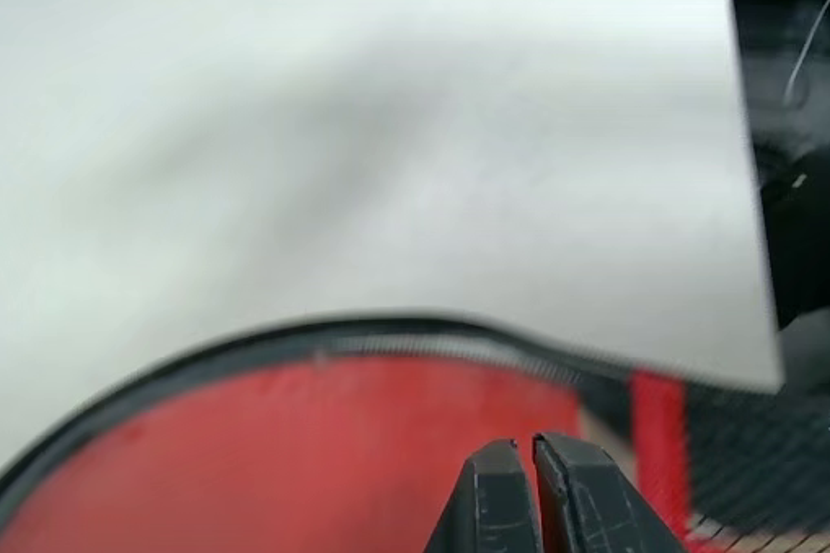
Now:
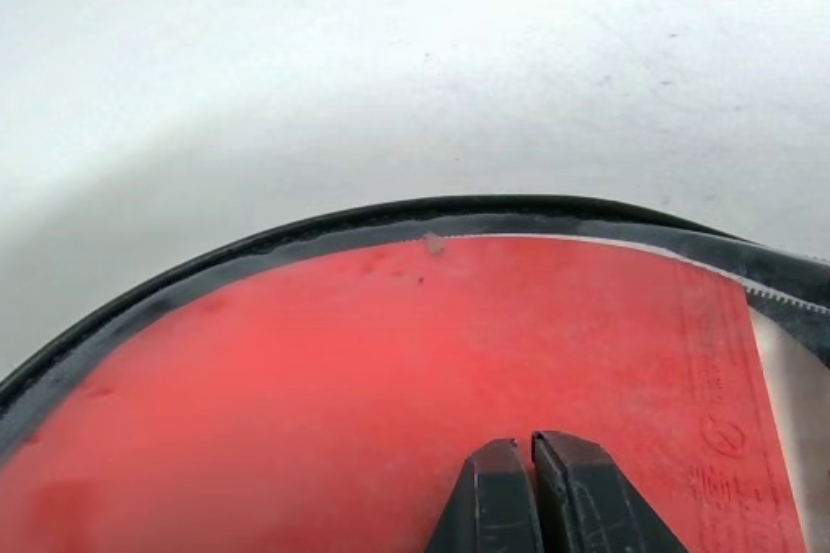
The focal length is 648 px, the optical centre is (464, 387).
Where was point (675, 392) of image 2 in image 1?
hidden
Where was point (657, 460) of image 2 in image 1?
hidden
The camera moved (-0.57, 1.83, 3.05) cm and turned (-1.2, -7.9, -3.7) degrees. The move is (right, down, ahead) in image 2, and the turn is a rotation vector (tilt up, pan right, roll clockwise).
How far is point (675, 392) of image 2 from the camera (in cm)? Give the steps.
In image 1: hidden, so can't triangulate
Estimated depth ≈ 11.5 cm
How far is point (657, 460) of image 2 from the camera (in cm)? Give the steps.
In image 1: hidden, so can't triangulate
Estimated depth ≈ 10.8 cm
